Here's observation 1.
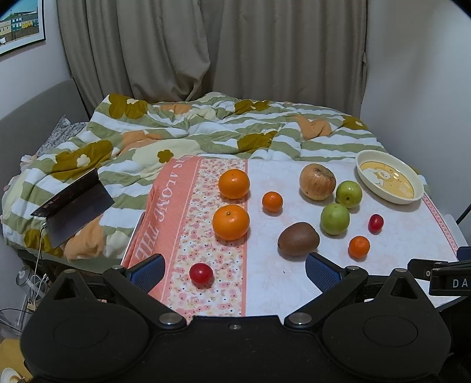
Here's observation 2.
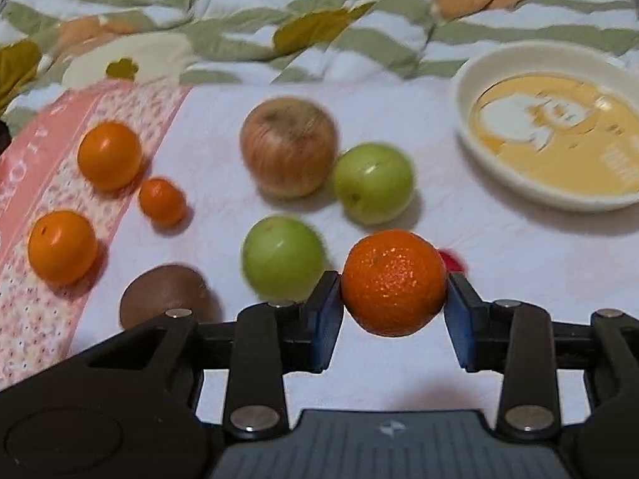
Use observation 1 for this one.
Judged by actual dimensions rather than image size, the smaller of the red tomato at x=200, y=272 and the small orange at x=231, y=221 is the red tomato.
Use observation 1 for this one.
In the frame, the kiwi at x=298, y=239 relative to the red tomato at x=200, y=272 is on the right.
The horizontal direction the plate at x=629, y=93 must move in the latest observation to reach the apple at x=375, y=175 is left.
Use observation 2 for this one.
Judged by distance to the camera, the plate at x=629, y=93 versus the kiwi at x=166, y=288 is farther.
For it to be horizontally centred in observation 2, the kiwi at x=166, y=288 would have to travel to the right.
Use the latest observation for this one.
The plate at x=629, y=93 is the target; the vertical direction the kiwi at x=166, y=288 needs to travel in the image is up.
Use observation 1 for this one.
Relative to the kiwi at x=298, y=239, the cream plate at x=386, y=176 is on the right in the image.
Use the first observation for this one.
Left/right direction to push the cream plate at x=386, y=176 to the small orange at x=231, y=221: left.
